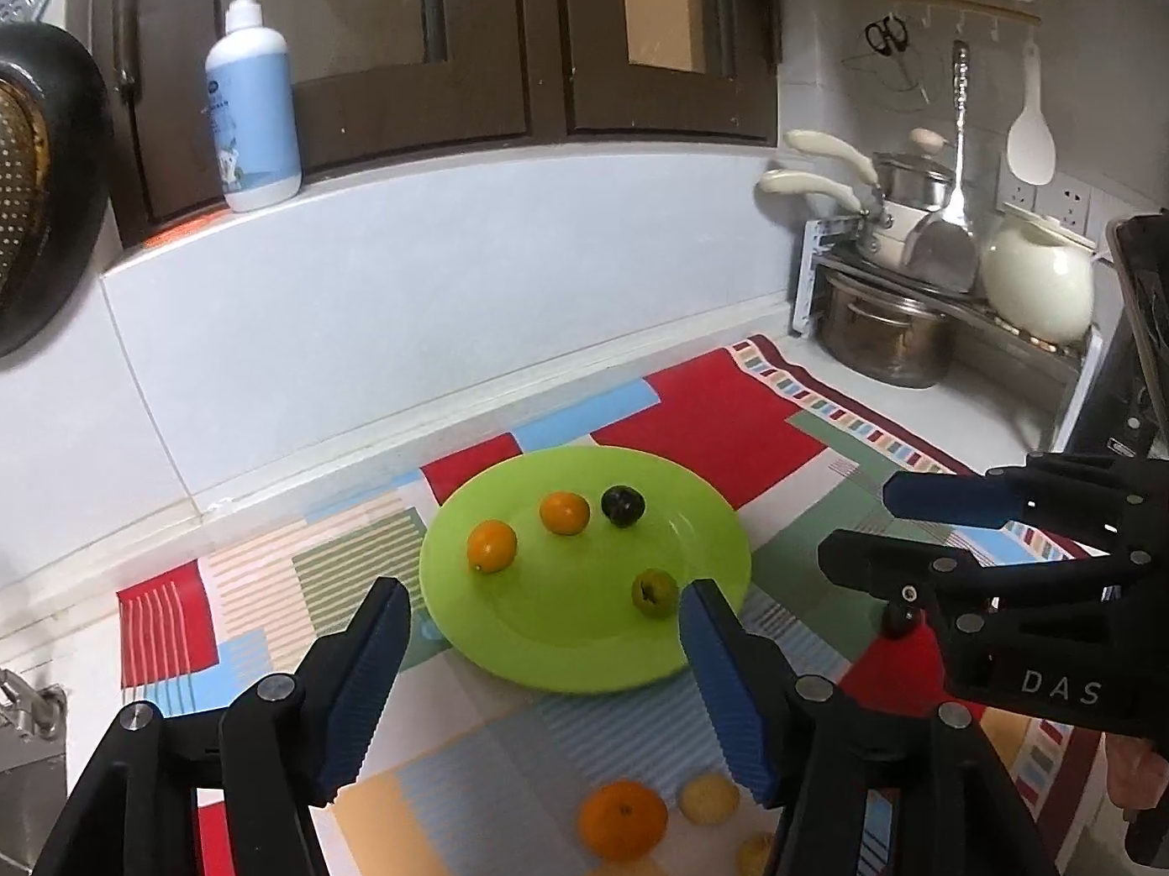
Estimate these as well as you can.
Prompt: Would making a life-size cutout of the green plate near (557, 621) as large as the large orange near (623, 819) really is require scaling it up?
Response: No.

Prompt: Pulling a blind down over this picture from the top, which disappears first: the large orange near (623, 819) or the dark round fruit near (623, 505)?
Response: The dark round fruit.

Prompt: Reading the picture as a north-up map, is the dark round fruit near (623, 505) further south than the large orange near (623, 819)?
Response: No.

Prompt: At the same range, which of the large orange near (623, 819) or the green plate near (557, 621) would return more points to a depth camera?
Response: The green plate.

